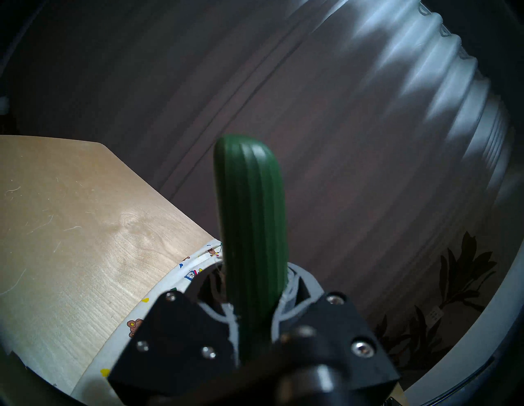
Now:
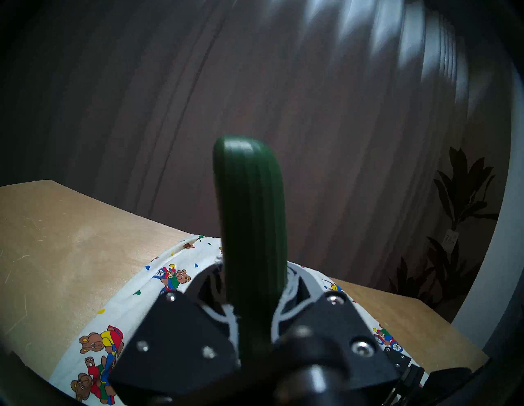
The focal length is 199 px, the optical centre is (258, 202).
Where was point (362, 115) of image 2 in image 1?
[397, 173]
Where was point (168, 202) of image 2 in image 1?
[194, 190]
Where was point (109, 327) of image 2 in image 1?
hidden
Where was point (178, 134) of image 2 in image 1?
[224, 133]
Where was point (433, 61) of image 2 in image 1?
[480, 142]
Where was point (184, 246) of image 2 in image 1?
[208, 251]
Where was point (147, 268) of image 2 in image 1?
[181, 265]
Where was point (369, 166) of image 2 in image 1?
[386, 222]
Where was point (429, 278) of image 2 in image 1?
[403, 343]
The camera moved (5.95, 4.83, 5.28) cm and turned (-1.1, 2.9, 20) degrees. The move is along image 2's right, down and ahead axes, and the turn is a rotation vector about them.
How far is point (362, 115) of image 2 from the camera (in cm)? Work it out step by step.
Same point in image 1: (397, 173)
Lens distortion: too large to triangulate
Depth ≈ 110.6 cm
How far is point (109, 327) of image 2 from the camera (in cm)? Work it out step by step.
Same point in image 1: hidden, so can't triangulate
Depth ≈ 15.2 cm
